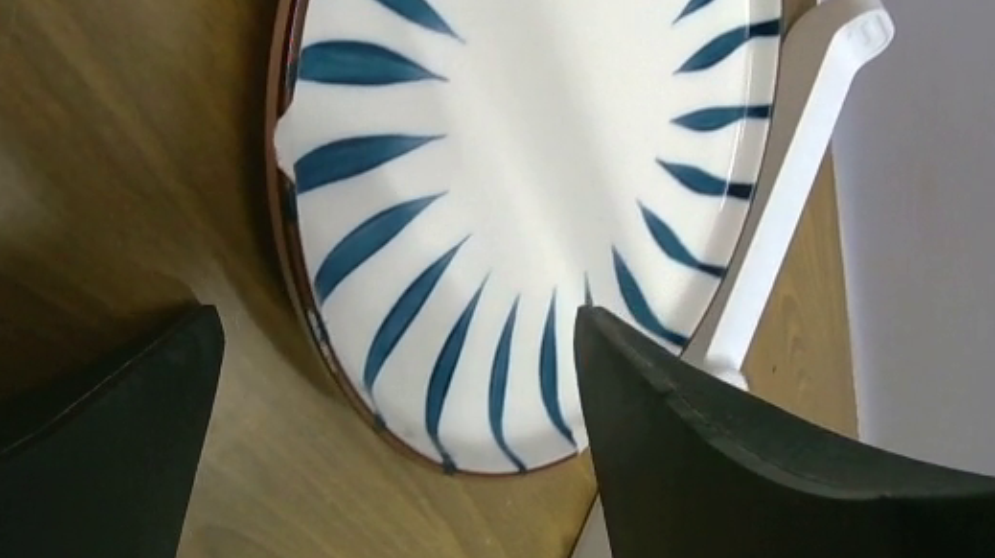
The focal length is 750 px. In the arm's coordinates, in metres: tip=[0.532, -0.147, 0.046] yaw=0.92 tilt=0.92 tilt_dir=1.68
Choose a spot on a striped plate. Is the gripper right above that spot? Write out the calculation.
Striped plate: pixel (526, 89)
Going straight down, the gripper lands at: (336, 300)
Offset right in the picture ≈ 0.066 m
Offset up in the picture ≈ 0.040 m
Picture right, in the arm's axes = (cos(yaw), sin(yaw)) = (cos(0.92), sin(0.92)) = (0.606, 0.796)
Picture up, in the arm's axes = (-sin(yaw), cos(yaw)) = (-0.796, 0.606)
Move = offset right × picture right + offset up × picture up = 0.066 × (0.606, 0.796) + 0.040 × (-0.796, 0.606) = (0.008, 0.077) m
Goal = tip + move = (0.532, -0.147) + (0.008, 0.077) = (0.540, -0.070) m
Distance to move = √(0.008² + 0.077²) = 0.077 m
Lined up (within 0.02 m)? 0.077 ≥ 0.02, so no
